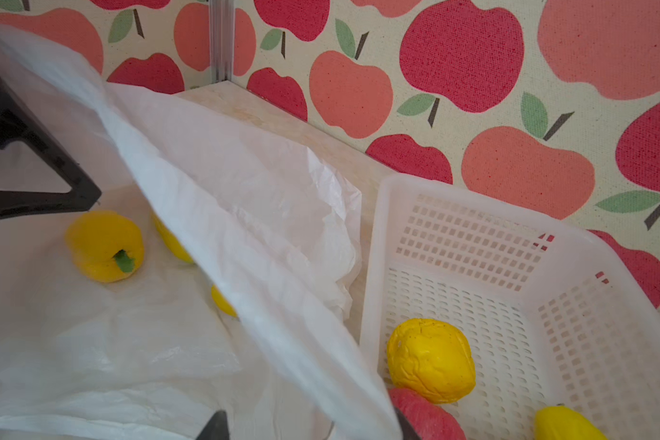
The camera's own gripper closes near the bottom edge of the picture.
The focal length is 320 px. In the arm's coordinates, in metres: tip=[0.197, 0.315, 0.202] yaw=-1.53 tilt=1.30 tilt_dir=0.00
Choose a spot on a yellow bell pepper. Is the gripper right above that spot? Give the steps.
Yellow bell pepper: pixel (105, 245)
Going straight down, the gripper lands at: (300, 426)
Gap right in the picture ≈ -0.163 m
Gap up in the picture ≈ 0.185 m
Picture right, in the arm's axes = (cos(yaw), sin(yaw)) = (cos(-1.53), sin(-1.53)) = (0.041, -0.999)
Picture up, in the arm's axes = (-sin(yaw), cos(yaw)) = (0.999, 0.041)
Move = gap right × picture right + gap up × picture up = -0.163 × (0.041, -0.999) + 0.185 × (0.999, 0.041) = (0.178, 0.170) m
Goal = tip + move = (0.197, 0.315) + (0.178, 0.170) = (0.375, 0.485) m
Length of the move = √(0.178² + 0.170²) = 0.246 m
Lined up (within 0.02 m)? 0.246 ≥ 0.02, so no
